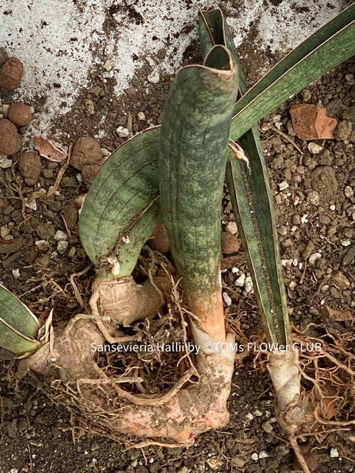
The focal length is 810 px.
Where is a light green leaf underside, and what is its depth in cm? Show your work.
Location: (124, 203)
Edge pixels: (97, 263), (145, 131)
Size in the image = √((145 - 97)² + (263 - 131)²) = 140 px
Actual size ≈ 7.1 cm
Depth = focal length · actual size / size in the image = 810 · 7.1 / 140 = 41.1 cm
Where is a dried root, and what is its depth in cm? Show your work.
Location: (124, 405)
Edge pixels: (20, 362), (227, 415)
Size in the image = √((227 - 20)² + (415 - 362)²) = 214 px
Actual size ≈ 11.2 cm
Depth = focal length · actual size / size in the image = 810 · 11.2 / 214 = 42.4 cm
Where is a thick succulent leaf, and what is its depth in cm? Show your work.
Location: (254, 207)
Edge pixels: (216, 10), (281, 342)
Size in the image = √((281 - 216)² + (342 - 10)²) = 338 px
Actual size ≈ 17.6 cm
Depth = focal length · actual size / size in the image = 810 · 17.6 / 338 = 42.2 cm
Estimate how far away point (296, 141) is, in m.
0.476
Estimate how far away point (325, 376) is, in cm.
45.6
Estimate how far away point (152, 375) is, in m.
0.456
